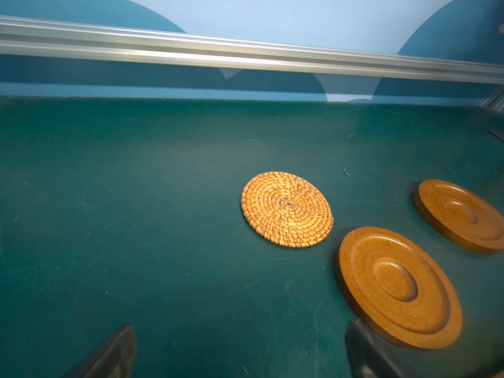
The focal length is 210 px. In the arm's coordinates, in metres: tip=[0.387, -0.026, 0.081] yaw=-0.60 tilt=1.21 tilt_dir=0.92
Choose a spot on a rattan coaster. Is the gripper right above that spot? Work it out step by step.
Rattan coaster: at (285, 206)
Where the gripper would land: (228, 346)
Gap right in the picture ≈ 0.058 m
Gap up in the picture ≈ 0.120 m
Picture right, in the arm's axes = (cos(yaw), sin(yaw)) = (cos(-0.60), sin(-0.60)) = (0.825, -0.565)
Picture up, in the arm's axes = (-sin(yaw), cos(yaw)) = (0.565, 0.825)
Move = gap right · picture right + gap up · picture up = 0.058 · (0.825, -0.565) + 0.120 · (0.565, 0.825) = (0.116, 0.066) m
New position = tip + move = (0.387, -0.026) + (0.116, 0.066) = (0.503, 0.040) m
Distance to move = √(0.116² + 0.066²) = 0.133 m
Lined up (within 0.02 m)? 0.133 ≥ 0.02, so no
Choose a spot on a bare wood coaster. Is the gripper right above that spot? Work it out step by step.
Bare wood coaster: at (397, 289)
Where the gripper would land: (228, 346)
Gap right in the picture ≈ 0.146 m
Gap up in the picture ≈ 0.040 m
Picture right, in the arm's axes = (cos(yaw), sin(yaw)) = (cos(-0.60), sin(-0.60)) = (0.825, -0.565)
Picture up, in the arm's axes = (-sin(yaw), cos(yaw)) = (0.565, 0.825)
Move = gap right · picture right + gap up · picture up = 0.146 · (0.825, -0.565) + 0.040 · (0.565, 0.825) = (0.143, -0.049) m
New position = tip + move = (0.387, -0.026) + (0.143, -0.049) = (0.530, -0.075) m
Distance to move = √(0.143² + (-0.049)²) = 0.151 m
Lined up (within 0.02 m)? 0.151 ≥ 0.02, so no
